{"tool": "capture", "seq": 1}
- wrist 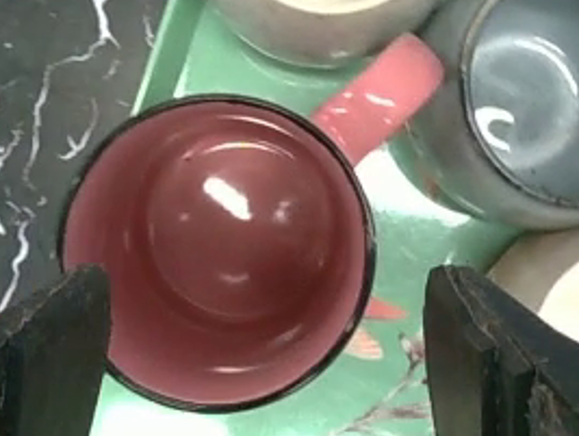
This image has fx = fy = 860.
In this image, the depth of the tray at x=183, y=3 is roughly 332 mm.
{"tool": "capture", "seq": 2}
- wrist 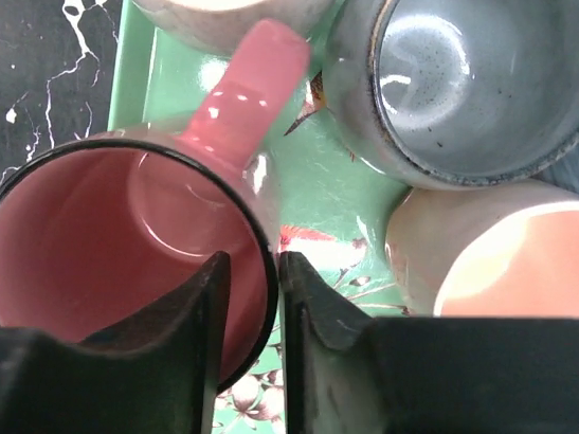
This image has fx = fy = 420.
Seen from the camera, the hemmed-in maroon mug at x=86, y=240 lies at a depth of 153 mm.
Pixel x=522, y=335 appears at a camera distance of 34 mm.
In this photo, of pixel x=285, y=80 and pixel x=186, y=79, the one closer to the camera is pixel x=285, y=80.
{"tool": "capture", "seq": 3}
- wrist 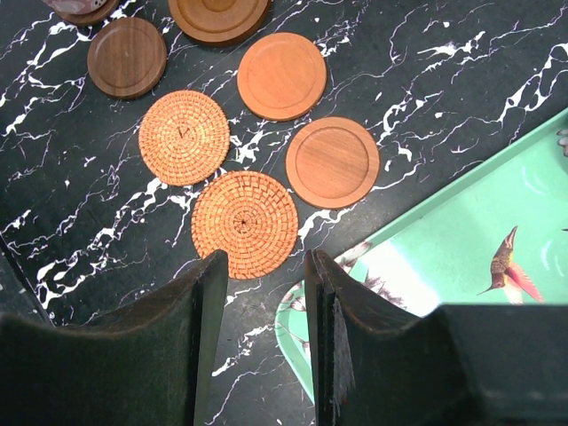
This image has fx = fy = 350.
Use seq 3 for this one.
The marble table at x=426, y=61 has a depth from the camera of 336 mm.
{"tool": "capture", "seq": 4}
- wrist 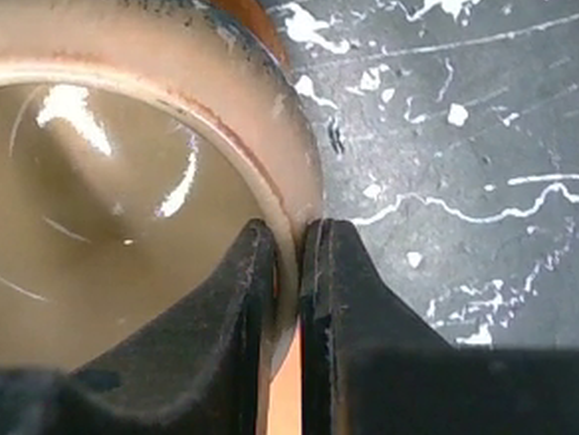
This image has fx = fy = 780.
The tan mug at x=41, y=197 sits 191 mm from the camera.
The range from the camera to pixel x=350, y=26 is 233 mm.
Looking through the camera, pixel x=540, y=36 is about 237 mm away.
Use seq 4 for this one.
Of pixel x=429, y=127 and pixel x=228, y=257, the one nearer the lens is pixel x=228, y=257.
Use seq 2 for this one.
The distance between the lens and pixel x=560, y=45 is 153 mm.
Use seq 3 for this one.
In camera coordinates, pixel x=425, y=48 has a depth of 337 mm.
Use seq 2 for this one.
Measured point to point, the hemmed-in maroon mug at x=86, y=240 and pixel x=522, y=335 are 153 mm apart.
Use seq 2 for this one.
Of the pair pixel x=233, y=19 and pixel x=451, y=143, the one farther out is pixel x=451, y=143.
